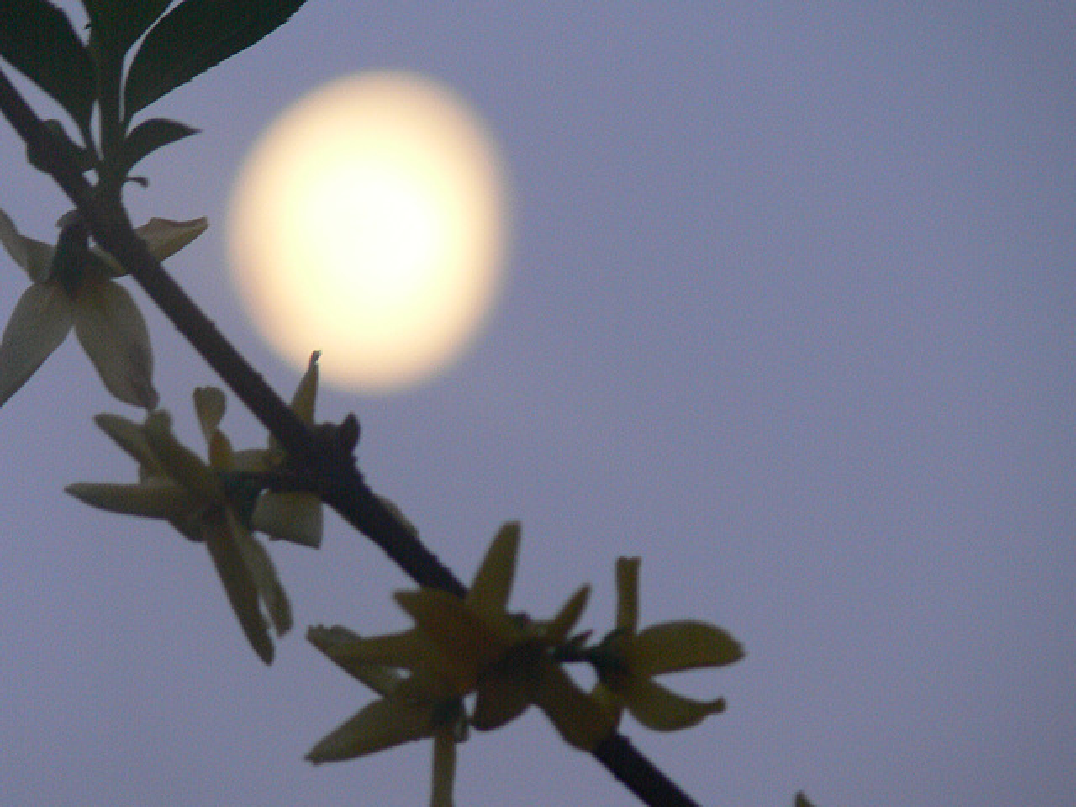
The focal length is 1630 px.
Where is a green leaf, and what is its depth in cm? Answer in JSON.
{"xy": [150, 140], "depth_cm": 19.5}
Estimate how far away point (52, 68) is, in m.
0.19
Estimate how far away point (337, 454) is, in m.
0.17
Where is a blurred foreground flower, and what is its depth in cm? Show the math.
Location: (216, 505)
Edges: (121, 417), (290, 626)
Apparent span = √((290 - 121)² + (626 - 417)²) = 269 px
Actual span ≈ 3.0 cm
Distance from the camera = focal length × actual span / apparent span = 1630 × 3.0 / 269 = 18.2 cm
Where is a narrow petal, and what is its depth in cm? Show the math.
Location: (389, 656)
Edges: (308, 638), (464, 686)
Apparent span = √((464 - 308)² + (686 - 638)²) = 163 px
Actual span ≈ 1.7 cm
Distance from the camera = focal length × actual span / apparent span = 1630 × 1.7 / 163 = 17.0 cm
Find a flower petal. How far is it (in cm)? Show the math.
Location: (237, 584)
Edges: (212, 518), (269, 663)
Apparent span = √((269 - 212)² + (663 - 518)²) = 156 px
Actual span ≈ 1.7 cm
Distance from the camera = focal length × actual span / apparent span = 1630 × 1.7 / 156 = 17.8 cm
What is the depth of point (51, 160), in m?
0.18
